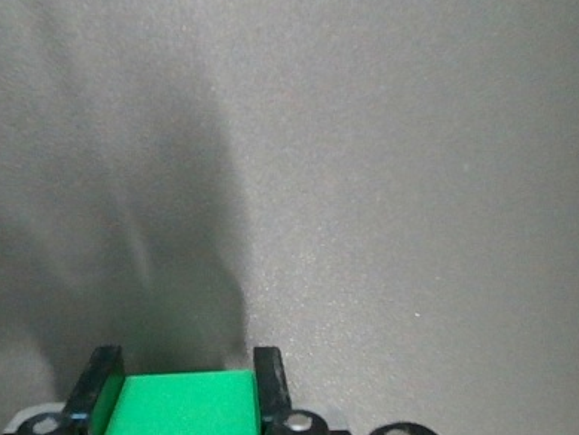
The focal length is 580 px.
the spot at pixel <119, 172> z distance from camera: 152 millimeters
the spot at pixel <521, 432> vs the spot at pixel <405, 55> closest: the spot at pixel <405, 55>
the spot at pixel <569, 161> observed depth: 191 millimeters
the spot at pixel <506, 188> to the spot at pixel <353, 374> dist: 75 millimeters
